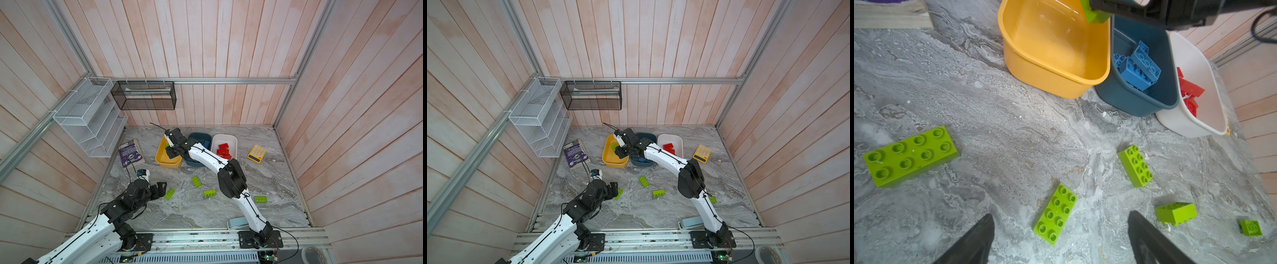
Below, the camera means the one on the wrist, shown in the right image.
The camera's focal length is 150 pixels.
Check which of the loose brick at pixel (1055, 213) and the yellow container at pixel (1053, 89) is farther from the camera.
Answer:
yellow container
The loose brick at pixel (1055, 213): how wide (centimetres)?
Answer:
3.2
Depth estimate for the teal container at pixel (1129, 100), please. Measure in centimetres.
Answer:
26.1
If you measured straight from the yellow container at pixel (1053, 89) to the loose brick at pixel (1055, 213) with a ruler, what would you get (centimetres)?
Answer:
16.3
